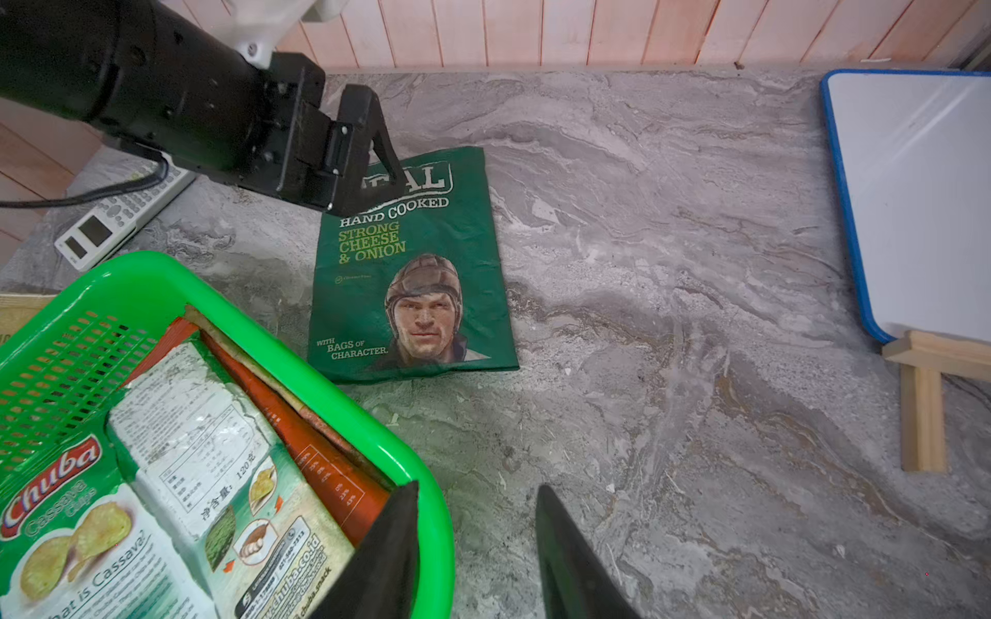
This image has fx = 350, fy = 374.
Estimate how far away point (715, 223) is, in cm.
33.2
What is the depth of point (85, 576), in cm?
22.9
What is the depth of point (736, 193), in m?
0.342
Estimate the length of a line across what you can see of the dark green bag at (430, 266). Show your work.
Real size ≈ 19.0 cm
Edge pixels: (314, 283), (498, 257)
Apparent size = √((498 - 314)² + (283 - 257)²) = 186 px
